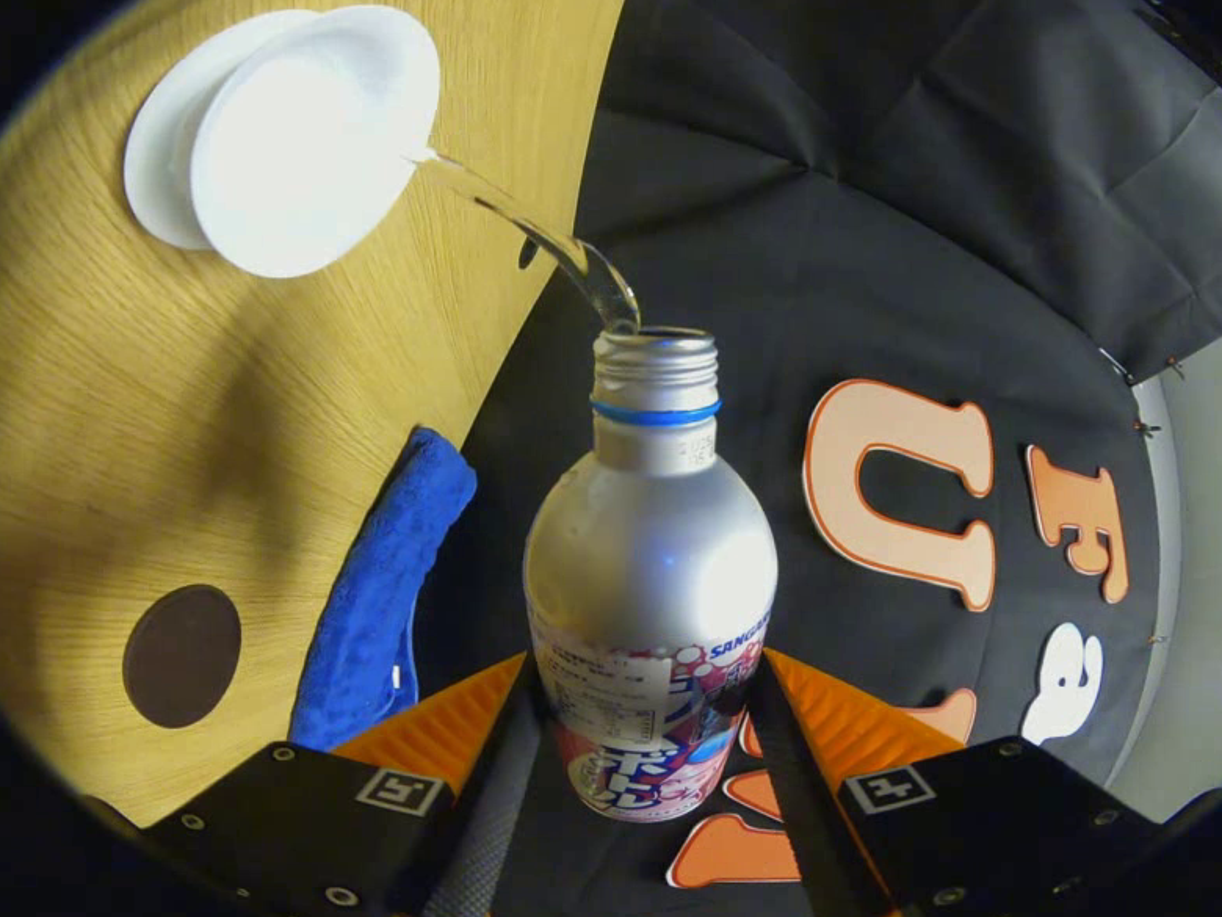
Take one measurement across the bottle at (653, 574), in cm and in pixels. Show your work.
Physical size ~ 5.2 cm
Edge pixels: (524, 574), (776, 574)
Apparent size = 776 - 524 = 252 px
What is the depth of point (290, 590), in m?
0.247
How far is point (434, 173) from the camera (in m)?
0.254
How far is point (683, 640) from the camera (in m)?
0.087
